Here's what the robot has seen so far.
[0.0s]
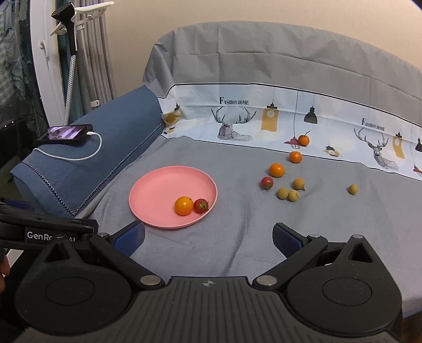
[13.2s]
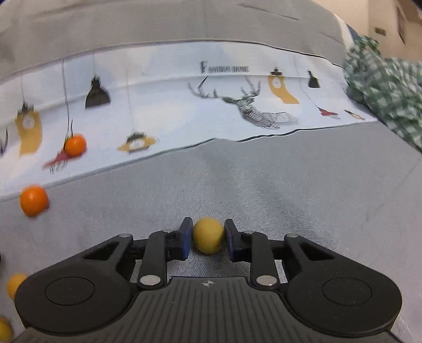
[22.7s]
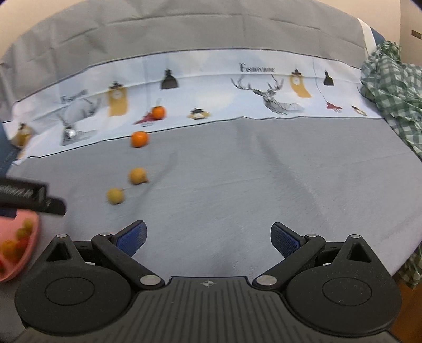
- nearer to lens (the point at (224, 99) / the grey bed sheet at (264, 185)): the grey bed sheet at (264, 185)
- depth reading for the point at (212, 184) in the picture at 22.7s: 323mm
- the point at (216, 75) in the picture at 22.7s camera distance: 581mm
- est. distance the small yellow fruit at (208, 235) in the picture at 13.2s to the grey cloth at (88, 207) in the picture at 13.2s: 136mm
